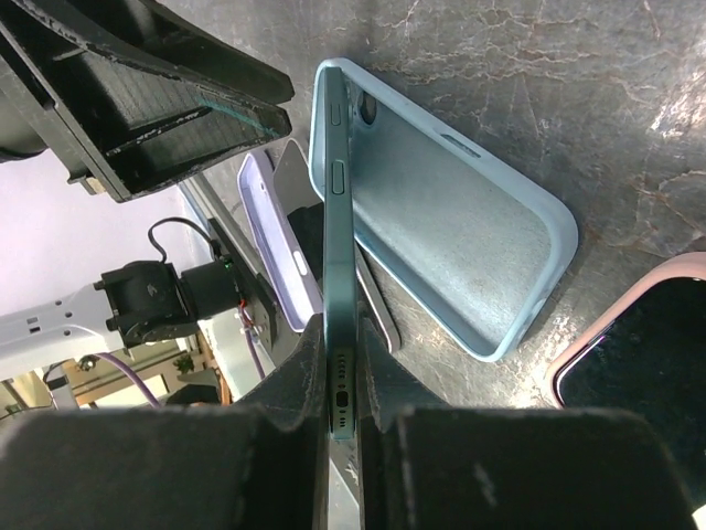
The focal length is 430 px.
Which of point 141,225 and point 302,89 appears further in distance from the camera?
point 141,225

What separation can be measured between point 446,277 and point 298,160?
0.127 meters

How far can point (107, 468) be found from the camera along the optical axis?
32mm

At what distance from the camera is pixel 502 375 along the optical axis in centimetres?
18.7

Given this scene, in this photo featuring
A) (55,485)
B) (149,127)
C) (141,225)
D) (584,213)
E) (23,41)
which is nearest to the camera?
(55,485)

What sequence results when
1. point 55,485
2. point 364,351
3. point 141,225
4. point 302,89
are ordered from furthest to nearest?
point 141,225 > point 302,89 > point 364,351 > point 55,485

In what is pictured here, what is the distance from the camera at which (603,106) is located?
0.116 m

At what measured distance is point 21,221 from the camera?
65.4 centimetres

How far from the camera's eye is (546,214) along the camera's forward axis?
0.136 meters

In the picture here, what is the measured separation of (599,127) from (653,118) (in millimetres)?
14

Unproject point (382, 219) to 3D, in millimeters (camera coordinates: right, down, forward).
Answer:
(16, -24, 227)

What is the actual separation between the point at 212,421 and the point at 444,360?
0.200 m

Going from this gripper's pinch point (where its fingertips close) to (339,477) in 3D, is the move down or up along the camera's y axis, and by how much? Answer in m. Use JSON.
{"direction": "down", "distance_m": 0.195}

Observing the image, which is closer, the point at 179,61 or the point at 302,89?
the point at 179,61

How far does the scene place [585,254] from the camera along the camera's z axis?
13.5cm

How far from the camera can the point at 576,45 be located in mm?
118

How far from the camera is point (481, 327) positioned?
0.596 ft

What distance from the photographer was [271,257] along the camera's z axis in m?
0.396

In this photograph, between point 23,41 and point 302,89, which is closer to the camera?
point 23,41

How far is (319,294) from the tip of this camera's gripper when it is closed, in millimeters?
183

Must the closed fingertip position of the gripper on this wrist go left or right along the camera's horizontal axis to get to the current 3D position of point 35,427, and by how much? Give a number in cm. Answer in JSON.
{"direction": "left", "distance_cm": 2.3}

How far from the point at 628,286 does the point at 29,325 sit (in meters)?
0.485

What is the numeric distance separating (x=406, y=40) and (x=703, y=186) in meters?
0.117

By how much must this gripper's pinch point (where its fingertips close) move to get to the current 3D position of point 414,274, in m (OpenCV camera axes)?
(0.033, -0.017, 0.062)

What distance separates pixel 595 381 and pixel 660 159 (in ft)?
0.220

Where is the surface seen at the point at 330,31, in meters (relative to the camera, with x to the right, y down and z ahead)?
(-0.010, -0.118, 0.215)

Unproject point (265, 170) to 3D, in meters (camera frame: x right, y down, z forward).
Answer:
(-0.066, -0.074, 0.335)
